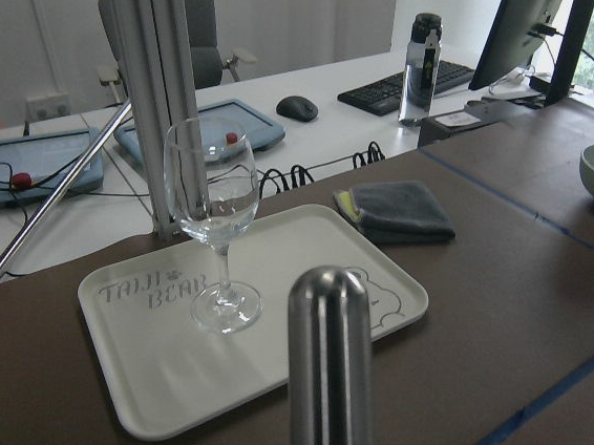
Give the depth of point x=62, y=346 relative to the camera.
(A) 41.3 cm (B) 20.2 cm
A

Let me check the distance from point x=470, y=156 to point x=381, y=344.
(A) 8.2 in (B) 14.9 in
B

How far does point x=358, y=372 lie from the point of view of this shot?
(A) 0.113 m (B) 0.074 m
A

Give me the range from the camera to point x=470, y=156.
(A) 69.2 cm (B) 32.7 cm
A

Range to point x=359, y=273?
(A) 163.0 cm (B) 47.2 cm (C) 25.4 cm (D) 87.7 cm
B

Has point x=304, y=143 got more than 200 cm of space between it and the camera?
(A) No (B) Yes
A

